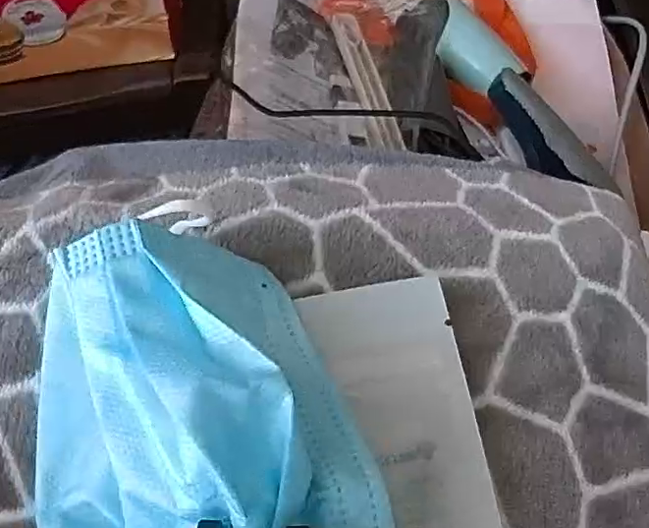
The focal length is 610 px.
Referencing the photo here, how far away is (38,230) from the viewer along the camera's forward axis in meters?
0.183

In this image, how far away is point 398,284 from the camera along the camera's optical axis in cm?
17.4

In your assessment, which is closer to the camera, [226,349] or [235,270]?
[226,349]

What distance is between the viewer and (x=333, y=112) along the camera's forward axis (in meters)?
0.429

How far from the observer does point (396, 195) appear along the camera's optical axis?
20.2cm

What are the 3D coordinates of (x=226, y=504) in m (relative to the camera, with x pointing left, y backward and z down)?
(0.017, -0.102, 0.043)

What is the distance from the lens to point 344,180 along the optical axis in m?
0.209

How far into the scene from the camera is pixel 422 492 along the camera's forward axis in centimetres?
14.4

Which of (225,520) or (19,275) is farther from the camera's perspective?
(19,275)

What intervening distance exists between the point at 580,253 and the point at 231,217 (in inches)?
4.50

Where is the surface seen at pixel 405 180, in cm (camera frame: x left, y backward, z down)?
(-2.8, -20.9, -3.0)

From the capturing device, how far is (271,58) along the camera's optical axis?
44.5 cm

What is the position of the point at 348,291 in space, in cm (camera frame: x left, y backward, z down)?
(-0.7, -17.2, 0.8)

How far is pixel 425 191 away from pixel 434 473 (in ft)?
0.318

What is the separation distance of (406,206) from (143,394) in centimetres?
11.2

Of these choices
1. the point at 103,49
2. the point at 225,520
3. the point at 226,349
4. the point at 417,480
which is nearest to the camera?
the point at 225,520

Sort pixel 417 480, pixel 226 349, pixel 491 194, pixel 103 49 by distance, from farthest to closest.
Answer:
1. pixel 103 49
2. pixel 491 194
3. pixel 417 480
4. pixel 226 349

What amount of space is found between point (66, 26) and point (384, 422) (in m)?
0.459

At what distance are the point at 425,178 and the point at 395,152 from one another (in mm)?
23

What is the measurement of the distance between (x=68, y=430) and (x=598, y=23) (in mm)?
593

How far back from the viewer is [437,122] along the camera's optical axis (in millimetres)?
443

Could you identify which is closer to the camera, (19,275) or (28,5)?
(19,275)

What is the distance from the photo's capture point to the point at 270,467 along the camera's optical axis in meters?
0.107
